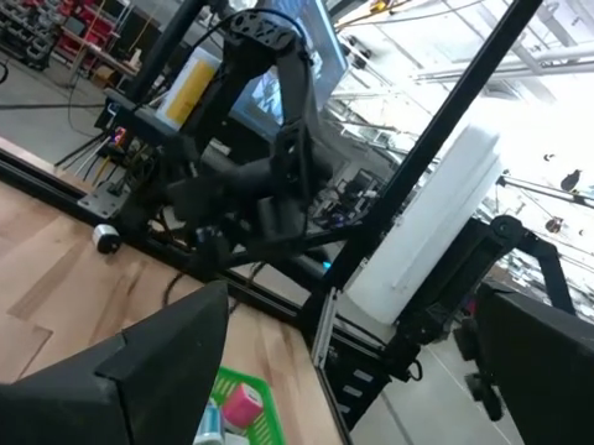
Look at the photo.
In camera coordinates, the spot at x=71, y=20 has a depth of 4.66 metres.
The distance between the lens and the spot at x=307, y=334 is 0.75 metres.
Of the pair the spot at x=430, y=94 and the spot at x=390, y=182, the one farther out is the spot at x=430, y=94.
